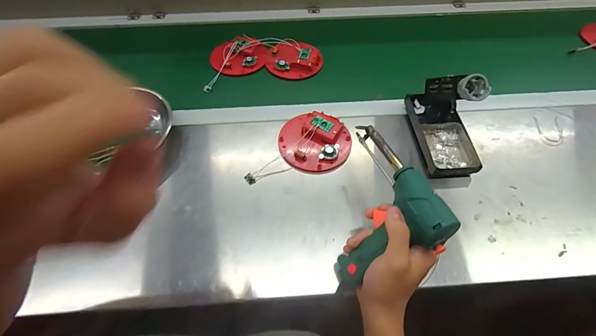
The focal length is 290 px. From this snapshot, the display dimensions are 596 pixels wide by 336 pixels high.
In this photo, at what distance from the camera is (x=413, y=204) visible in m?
0.31

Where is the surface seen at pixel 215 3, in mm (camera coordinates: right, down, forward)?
(-240, -478, 845)

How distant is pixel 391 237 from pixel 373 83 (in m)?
0.76

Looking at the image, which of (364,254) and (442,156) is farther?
(442,156)

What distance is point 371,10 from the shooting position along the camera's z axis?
0.82 m

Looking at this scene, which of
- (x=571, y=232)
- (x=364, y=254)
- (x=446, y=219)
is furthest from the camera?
(x=571, y=232)

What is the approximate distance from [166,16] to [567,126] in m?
0.92

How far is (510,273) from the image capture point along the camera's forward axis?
1.257 feet

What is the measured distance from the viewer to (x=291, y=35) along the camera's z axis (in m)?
0.86

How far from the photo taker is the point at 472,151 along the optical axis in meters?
0.47

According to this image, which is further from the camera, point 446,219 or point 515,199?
point 515,199

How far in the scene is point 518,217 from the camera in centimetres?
42.5

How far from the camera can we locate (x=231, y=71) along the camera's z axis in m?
0.61

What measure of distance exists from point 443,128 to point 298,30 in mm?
545

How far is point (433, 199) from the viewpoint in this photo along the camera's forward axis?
0.31 meters

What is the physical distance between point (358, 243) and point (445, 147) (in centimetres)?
25.0

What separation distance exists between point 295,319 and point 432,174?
353mm

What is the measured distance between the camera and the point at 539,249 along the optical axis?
40.0cm

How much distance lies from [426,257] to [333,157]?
21.0 cm

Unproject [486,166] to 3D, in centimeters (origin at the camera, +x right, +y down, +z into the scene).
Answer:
(31.4, -0.3, 48.1)

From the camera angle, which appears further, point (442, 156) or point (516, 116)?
point (516, 116)

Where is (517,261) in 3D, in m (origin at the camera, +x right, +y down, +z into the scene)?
(0.294, 0.126, 0.389)

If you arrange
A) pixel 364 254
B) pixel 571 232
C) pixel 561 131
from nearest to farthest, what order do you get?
pixel 364 254 → pixel 571 232 → pixel 561 131
